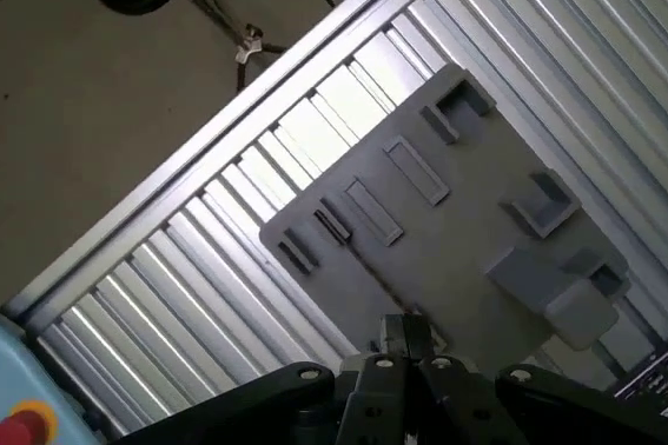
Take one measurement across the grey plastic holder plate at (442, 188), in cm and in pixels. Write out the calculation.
True size ≈ 21.4 cm
Edge pixels: (355, 145), (534, 348)
Apparent size = √((534 - 355)² + (348 - 145)²) = 271 px
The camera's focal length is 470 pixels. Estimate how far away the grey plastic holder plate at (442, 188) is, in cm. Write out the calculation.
Distance from the camera = focal length × true size / apparent size = 470 × 21.4 / 271 = 37.1 cm
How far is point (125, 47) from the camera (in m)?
1.12
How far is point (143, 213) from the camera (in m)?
0.37
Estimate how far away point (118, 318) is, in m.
0.38
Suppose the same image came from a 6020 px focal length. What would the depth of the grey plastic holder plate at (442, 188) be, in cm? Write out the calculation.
Distance from the camera = focal length × true size / apparent size = 6020 × 21.4 / 271 = 475.4 cm
